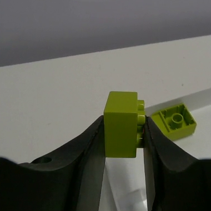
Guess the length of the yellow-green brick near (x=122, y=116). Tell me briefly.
4.2 cm.
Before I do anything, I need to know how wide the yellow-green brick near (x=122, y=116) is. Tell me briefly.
roughly 2.4 cm
